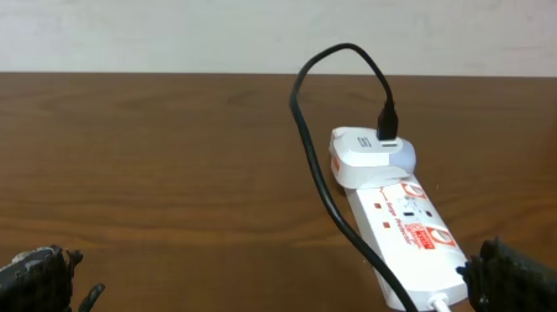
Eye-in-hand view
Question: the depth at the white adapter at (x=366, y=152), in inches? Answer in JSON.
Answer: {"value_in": 14.0}

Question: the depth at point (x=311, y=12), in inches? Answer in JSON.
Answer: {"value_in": 22.7}

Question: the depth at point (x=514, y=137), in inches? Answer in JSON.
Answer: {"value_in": 19.0}

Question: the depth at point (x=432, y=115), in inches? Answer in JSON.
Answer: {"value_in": 20.5}

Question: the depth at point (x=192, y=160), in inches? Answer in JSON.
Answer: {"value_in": 16.3}

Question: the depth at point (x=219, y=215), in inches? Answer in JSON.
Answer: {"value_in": 13.7}

